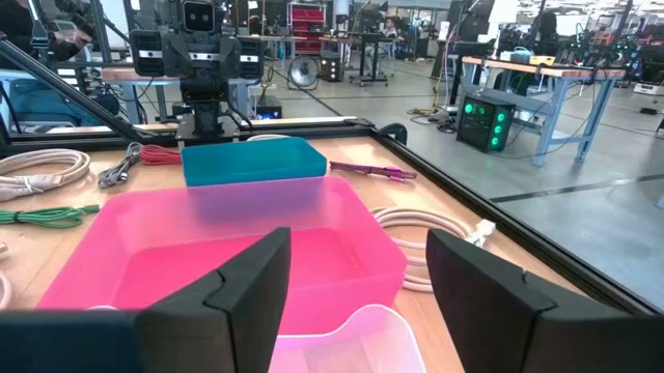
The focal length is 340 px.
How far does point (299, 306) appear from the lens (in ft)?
0.83

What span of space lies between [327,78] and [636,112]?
4.88 m

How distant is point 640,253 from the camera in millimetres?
1877

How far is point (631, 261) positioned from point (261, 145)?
2.20 m

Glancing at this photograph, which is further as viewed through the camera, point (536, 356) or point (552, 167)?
point (552, 167)

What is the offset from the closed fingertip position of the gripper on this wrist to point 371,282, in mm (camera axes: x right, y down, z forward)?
(22, 59, 157)

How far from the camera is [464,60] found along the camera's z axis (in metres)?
3.69

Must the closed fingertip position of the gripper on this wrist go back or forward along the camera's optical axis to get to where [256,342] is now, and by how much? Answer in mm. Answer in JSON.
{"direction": "back", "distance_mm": 36}

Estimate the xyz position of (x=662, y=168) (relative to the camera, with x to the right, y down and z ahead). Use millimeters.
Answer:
(3109, -150, 3128)

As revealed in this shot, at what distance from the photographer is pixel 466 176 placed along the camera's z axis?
279.8cm

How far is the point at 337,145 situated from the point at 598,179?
3.07 metres

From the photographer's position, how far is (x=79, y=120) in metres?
2.07

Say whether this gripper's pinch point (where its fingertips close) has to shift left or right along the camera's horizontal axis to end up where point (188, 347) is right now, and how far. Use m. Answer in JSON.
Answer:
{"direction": "left", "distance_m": 0.029}

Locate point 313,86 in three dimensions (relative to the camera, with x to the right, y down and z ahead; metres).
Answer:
(-0.267, -1.580, 5.424)

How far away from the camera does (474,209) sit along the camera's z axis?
483mm

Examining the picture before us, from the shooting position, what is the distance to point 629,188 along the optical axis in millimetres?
2692

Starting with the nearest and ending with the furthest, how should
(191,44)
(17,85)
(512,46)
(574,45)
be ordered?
(191,44)
(17,85)
(574,45)
(512,46)

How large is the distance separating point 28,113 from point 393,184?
244.8cm

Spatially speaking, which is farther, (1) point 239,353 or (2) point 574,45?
(2) point 574,45

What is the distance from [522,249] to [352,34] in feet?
18.04

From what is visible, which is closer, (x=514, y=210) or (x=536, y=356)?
(x=536, y=356)

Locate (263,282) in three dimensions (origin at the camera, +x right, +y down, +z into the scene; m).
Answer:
(-0.015, 0.022, 0.075)

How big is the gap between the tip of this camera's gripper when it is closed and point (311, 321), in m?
0.19

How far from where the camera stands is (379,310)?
0.27 meters

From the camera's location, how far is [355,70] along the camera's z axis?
5.81 m

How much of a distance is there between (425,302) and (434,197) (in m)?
0.23

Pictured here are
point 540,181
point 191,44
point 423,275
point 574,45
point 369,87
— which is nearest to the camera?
point 423,275
